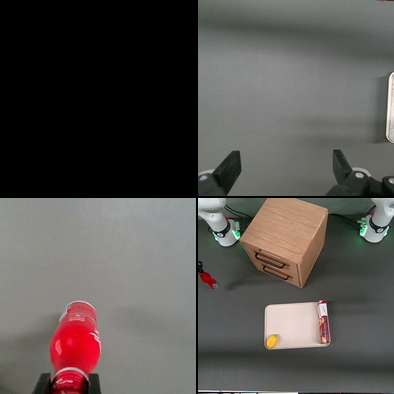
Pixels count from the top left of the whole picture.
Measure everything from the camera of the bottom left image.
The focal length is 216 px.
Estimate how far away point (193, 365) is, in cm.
47.5
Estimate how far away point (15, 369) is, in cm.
48.8
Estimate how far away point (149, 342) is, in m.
0.465
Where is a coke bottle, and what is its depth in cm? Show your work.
Pixel: (76, 340)
Edge pixels: (50, 358), (99, 358)
Span in the image = 99 - 50 = 49 px
Physical span ≈ 4.2 cm
Depth = focal length · physical span / span in the image = 216 · 4.2 / 49 = 18.5 cm
